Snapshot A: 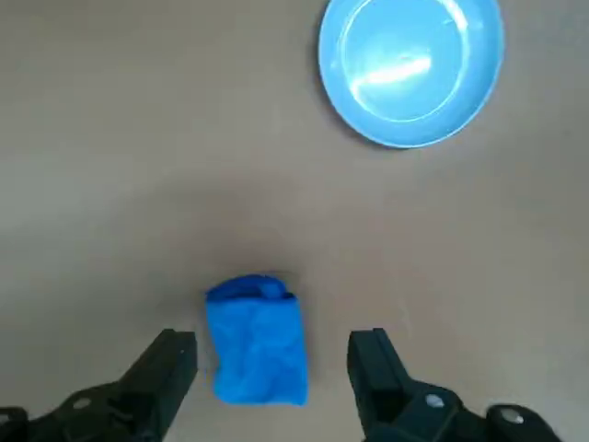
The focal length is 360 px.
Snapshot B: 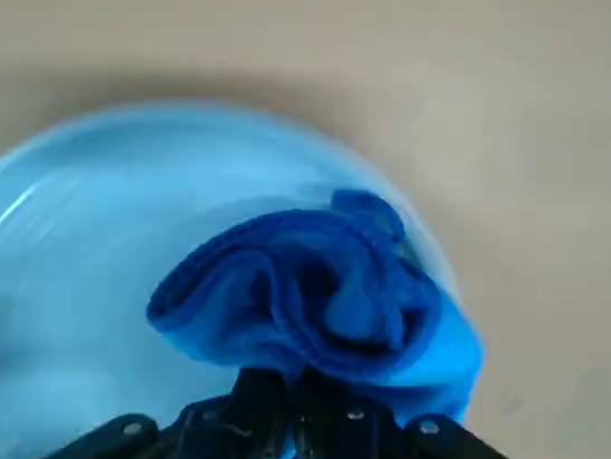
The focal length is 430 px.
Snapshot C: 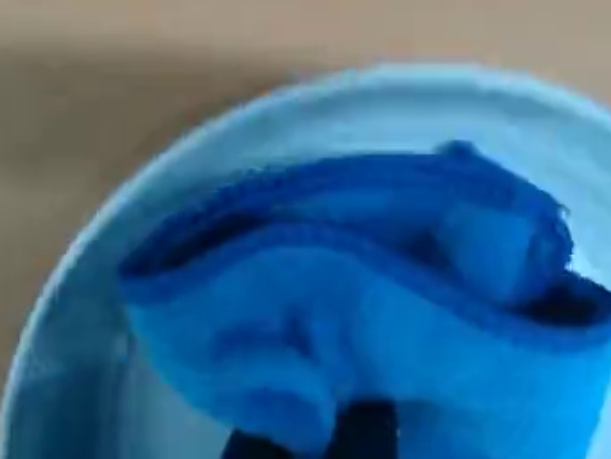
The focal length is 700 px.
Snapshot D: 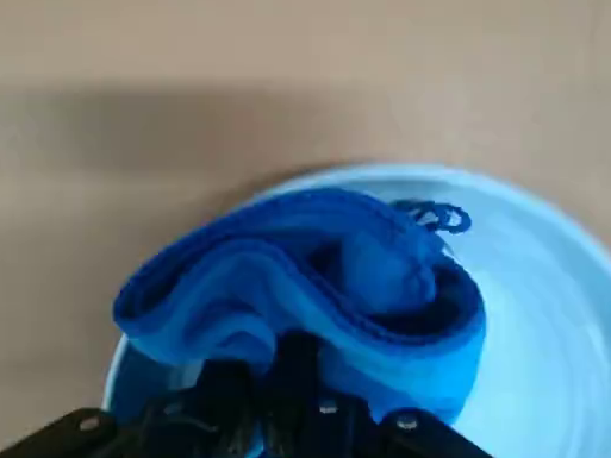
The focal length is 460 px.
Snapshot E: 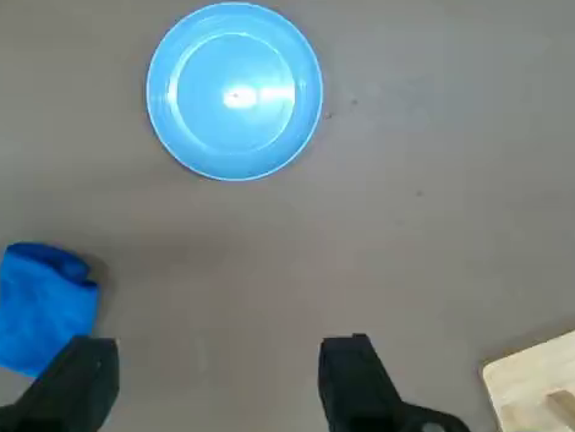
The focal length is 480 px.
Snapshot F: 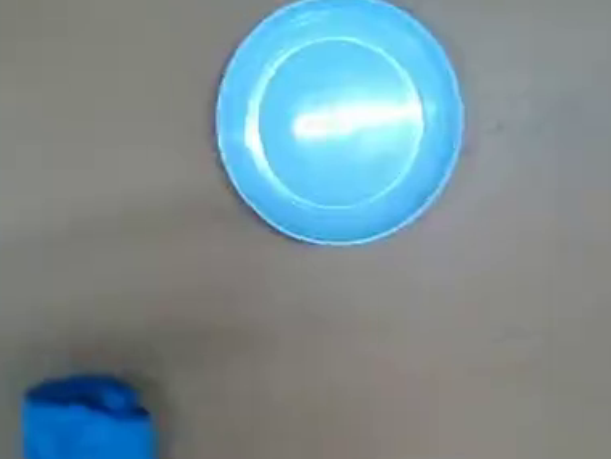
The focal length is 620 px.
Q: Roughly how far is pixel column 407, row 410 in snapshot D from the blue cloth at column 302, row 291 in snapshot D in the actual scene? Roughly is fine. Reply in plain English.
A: The Euclidean distance from pixel column 407, row 410 in snapshot D to the blue cloth at column 302, row 291 in snapshot D measures 5 cm.
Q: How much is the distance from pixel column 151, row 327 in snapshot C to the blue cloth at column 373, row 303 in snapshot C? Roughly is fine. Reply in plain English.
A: The distance from pixel column 151, row 327 in snapshot C to the blue cloth at column 373, row 303 in snapshot C is 5 cm.
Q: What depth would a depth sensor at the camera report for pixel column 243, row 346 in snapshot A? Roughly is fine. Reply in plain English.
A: The distance between the lens and pixel column 243, row 346 in snapshot A is 41 cm.
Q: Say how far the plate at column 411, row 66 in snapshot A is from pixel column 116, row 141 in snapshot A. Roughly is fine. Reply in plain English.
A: As the crow flies, the plate at column 411, row 66 in snapshot A to pixel column 116, row 141 in snapshot A is 34 cm.
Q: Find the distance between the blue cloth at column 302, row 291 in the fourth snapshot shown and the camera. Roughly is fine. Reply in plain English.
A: The camera is separated from the blue cloth at column 302, row 291 in the fourth snapshot shown by 14 cm.
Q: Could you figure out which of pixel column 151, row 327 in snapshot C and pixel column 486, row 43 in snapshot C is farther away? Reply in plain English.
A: As for pixel column 151, row 327 in snapshot C and pixel column 486, row 43 in snapshot C, the farther away is pixel column 486, row 43 in snapshot C.
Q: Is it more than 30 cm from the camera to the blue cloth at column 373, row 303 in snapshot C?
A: no
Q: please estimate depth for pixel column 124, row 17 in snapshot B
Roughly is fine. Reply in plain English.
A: The range from the camera to pixel column 124, row 17 in snapshot B is 15 cm.
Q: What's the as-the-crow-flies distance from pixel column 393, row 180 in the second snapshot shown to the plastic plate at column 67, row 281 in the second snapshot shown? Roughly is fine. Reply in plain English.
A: The vector from pixel column 393, row 180 in the second snapshot shown to the plastic plate at column 67, row 281 in the second snapshot shown has a length of 13 cm.
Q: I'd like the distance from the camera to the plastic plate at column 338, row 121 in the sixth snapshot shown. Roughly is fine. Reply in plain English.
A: The camera sees the plastic plate at column 338, row 121 in the sixth snapshot shown at a depth of 53 cm.
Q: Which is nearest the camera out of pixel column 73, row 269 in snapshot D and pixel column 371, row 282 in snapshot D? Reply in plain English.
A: Of pixel column 73, row 269 in snapshot D and pixel column 371, row 282 in snapshot D, the one in front from the camera's view is pixel column 371, row 282 in snapshot D.
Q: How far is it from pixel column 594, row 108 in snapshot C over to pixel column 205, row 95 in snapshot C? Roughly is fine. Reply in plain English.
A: A string stretched from pixel column 594, row 108 in snapshot C to pixel column 205, row 95 in snapshot C would measure 9 cm.
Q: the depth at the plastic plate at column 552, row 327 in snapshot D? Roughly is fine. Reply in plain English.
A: From the lens, the plastic plate at column 552, row 327 in snapshot D is about 17 cm away.
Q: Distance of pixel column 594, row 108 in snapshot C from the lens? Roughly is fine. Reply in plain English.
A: Pixel column 594, row 108 in snapshot C is at a depth of 15 cm.
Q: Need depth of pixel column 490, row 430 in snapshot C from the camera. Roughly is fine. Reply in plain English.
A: The z-distance from the camera to pixel column 490, row 430 in snapshot C is 14 cm.
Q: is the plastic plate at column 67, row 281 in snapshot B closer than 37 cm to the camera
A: yes
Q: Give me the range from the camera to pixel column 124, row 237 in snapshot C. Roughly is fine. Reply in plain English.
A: Pixel column 124, row 237 in snapshot C appears at a camera distance of 16 cm.
